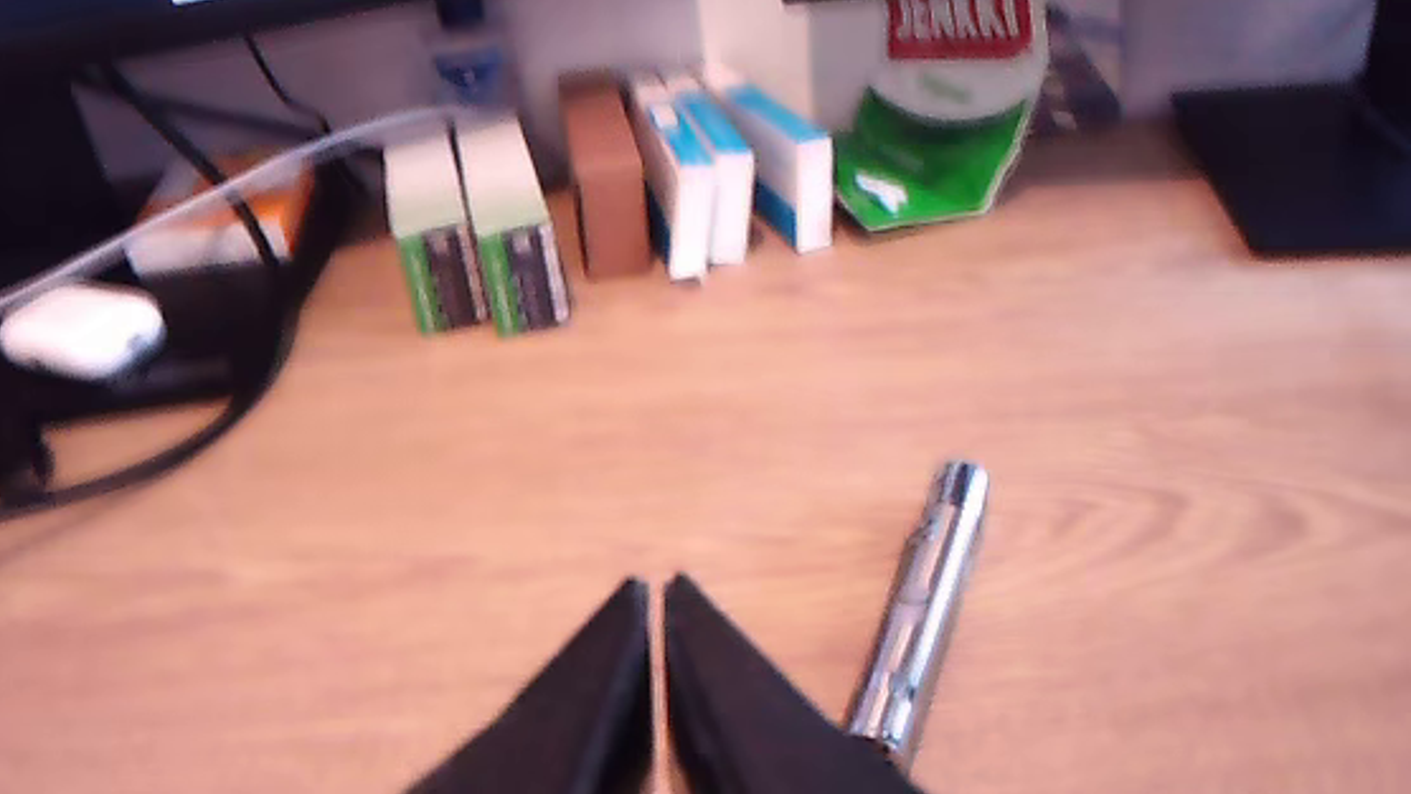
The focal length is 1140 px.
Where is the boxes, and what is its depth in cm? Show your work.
Position in the image: (625, 196)
Edge pixels: (570, 179), (643, 168)
Span in pixels = sqrt((643 - 570)^2 + (179 - 168)^2) = 74 px
Physical span ≈ 3.1 cm
Distance = focal length * physical span / span in pixels = 1140 * 3.1 / 74 = 47.8 cm
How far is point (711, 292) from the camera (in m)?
0.49
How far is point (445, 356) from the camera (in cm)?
47.1
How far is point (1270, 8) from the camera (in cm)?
56.8
